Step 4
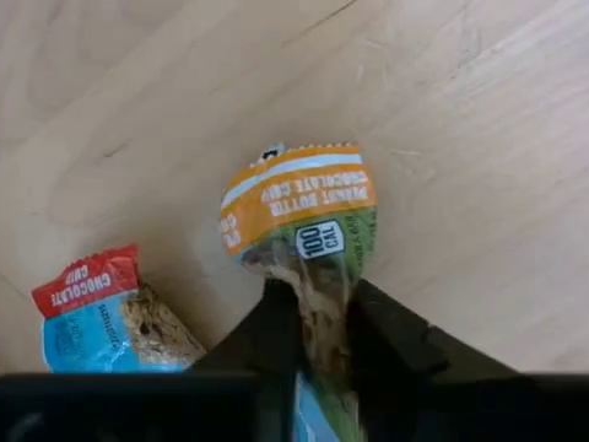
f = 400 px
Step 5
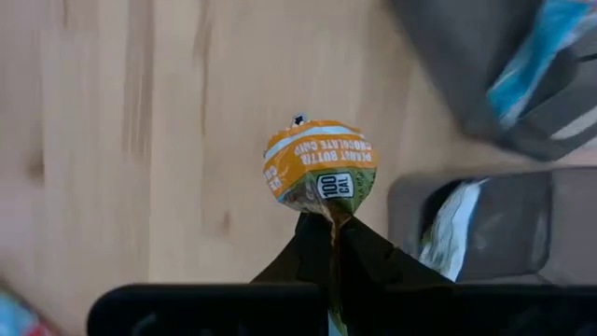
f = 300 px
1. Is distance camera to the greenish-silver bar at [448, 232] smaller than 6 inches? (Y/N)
N
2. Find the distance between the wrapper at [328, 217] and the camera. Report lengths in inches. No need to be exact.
approximately 4 inches
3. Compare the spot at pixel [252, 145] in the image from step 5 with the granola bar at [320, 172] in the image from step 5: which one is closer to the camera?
the granola bar at [320, 172] in the image from step 5
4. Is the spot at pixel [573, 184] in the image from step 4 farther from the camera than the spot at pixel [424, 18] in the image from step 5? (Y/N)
N
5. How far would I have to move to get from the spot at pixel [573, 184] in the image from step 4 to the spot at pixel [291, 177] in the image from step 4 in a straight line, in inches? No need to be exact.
approximately 3 inches
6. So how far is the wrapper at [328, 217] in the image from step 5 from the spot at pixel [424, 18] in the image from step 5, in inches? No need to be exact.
approximately 10 inches
